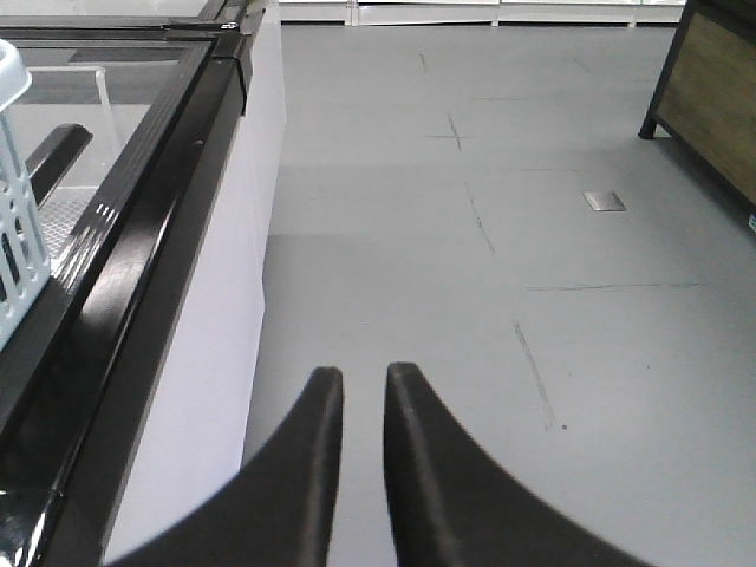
<question>Which way should the end effector shift to line up with the light blue slotted basket near (x=25, y=259), left or right?</question>
<answer>left</answer>
<question>Going 11 centimetres along the direction the fingers point: short of the light blue slotted basket near (x=25, y=259) still? (Y/N)</question>
<answer>Y</answer>
